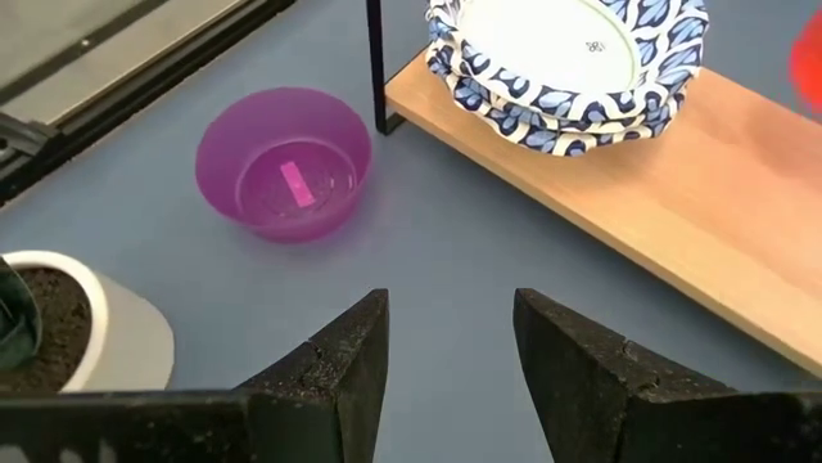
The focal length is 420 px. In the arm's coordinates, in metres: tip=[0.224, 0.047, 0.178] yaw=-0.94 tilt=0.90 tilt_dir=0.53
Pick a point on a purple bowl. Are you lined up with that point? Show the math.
Purple bowl: pixel (284, 149)
Where the gripper would land if lowered vertically: (397, 413)
Offset right in the image ≈ -0.099 m
Offset up in the image ≈ 0.201 m
Image right, in the arm's axes = (cos(yaw), sin(yaw)) = (cos(-0.94), sin(-0.94)) = (0.590, -0.808)
Image up, in the arm's axes = (-sin(yaw), cos(yaw)) = (0.808, 0.590)
Move = offset right · image right + offset up · image up = -0.099 · (0.590, -0.808) + 0.201 · (0.808, 0.590) = (0.104, 0.199) m
New position = tip + move = (0.224, 0.047) + (0.104, 0.199) = (0.328, 0.246) m
Distance to move = √(0.104² + 0.199²) = 0.225 m
Lined up (within 0.02 m)? 0.225 ≥ 0.02, so no
